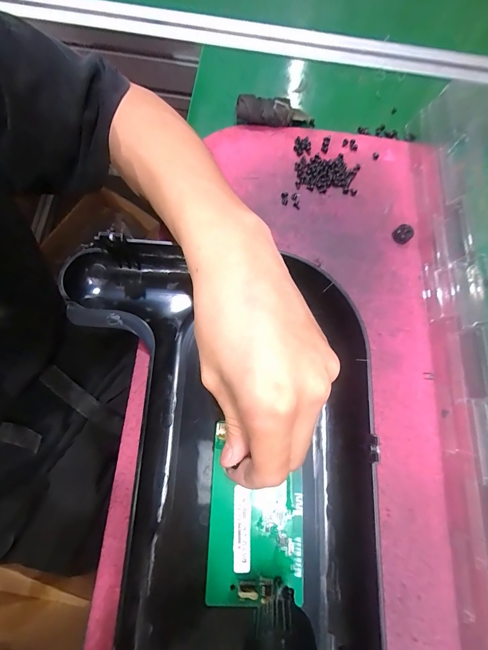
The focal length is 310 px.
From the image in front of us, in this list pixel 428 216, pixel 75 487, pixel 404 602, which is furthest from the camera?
pixel 75 487

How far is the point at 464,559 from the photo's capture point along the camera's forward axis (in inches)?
8.11

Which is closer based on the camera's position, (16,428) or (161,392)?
(161,392)

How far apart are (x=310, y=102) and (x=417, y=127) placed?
0.358ft

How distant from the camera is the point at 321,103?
0.319 metres

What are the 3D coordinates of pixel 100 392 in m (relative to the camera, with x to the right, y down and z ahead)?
(-0.185, 0.087, 0.398)

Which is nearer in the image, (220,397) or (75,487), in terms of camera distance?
(220,397)

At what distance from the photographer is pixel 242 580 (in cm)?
19.1

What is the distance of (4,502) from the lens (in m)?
0.339

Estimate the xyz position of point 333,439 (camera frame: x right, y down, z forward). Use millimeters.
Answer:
(64, 82, 221)

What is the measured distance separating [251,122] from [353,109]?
11.5 centimetres

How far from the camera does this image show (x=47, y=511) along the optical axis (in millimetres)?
347

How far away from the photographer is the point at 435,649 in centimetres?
19.6

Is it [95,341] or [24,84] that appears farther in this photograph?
[95,341]

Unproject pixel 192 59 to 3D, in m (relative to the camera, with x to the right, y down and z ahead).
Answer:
(-0.057, -0.292, 0.339)

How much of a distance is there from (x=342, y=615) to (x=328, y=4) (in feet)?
2.621

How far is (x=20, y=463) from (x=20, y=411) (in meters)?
0.058

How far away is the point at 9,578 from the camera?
62.5cm

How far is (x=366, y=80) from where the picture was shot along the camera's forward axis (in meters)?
0.313

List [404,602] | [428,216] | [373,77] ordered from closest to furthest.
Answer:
1. [404,602]
2. [428,216]
3. [373,77]

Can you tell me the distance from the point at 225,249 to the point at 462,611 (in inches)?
10.75

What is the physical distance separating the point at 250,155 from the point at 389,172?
0.126 meters

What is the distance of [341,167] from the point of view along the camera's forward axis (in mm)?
274
